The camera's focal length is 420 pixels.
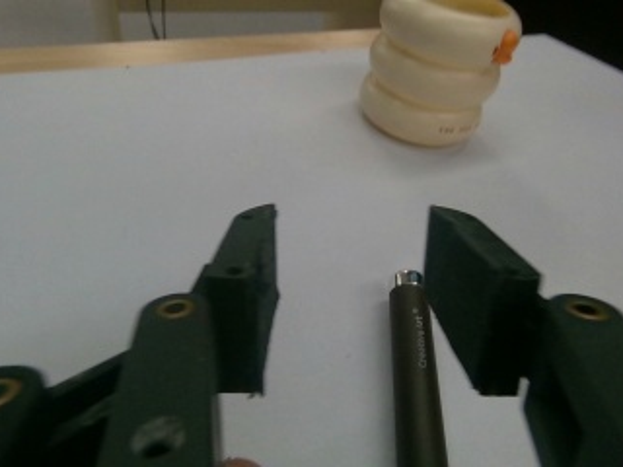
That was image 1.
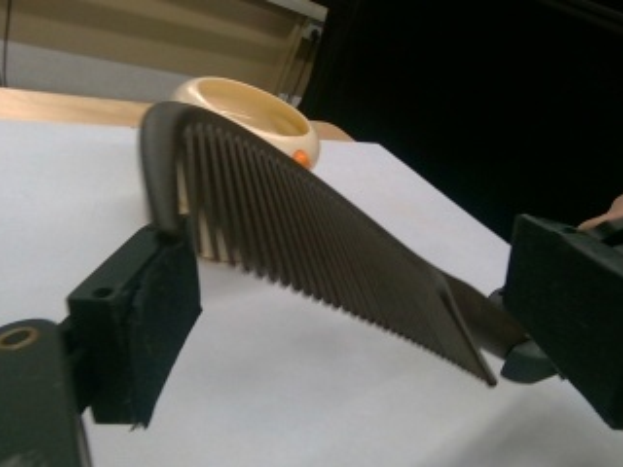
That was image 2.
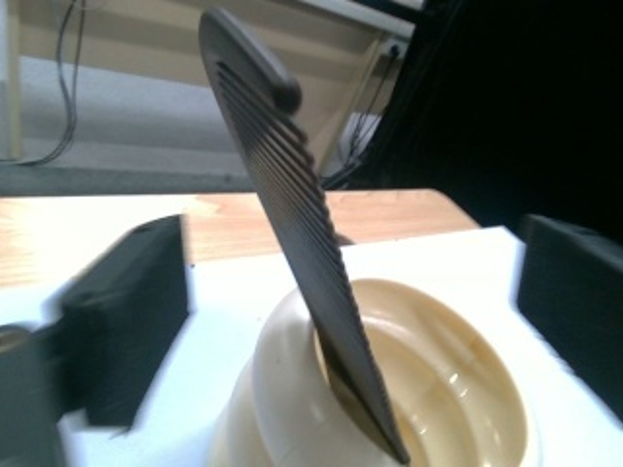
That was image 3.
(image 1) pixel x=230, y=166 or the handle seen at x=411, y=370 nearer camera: the handle seen at x=411, y=370
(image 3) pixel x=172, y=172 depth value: 1.544m
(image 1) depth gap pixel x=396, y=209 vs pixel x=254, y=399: 0.107m
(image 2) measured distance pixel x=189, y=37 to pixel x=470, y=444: 1.623m
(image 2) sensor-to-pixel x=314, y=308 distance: 0.303m
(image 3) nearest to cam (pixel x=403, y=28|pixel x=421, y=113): pixel x=421, y=113
